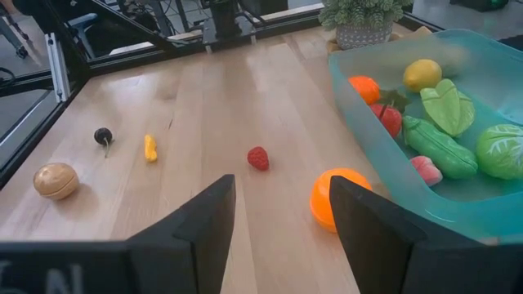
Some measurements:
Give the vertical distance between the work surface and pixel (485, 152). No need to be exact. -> Its height is 32 millimetres.
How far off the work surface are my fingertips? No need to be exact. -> The tips are 136 millimetres up.
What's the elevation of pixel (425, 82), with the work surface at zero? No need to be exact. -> Its height is 29 millimetres.
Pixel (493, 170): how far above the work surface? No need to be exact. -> Its height is 21 millimetres.
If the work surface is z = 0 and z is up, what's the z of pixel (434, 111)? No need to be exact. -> It's 34 millimetres up.
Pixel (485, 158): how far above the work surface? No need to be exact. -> It's 28 millimetres up.
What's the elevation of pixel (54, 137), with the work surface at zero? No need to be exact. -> It's 0 millimetres up.
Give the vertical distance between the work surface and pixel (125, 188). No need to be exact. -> Its height is 0 millimetres.
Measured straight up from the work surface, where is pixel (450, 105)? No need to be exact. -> Its height is 40 millimetres.
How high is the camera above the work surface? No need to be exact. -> It's 222 millimetres up.
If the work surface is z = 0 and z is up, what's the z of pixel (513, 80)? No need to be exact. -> It's 36 millimetres up.
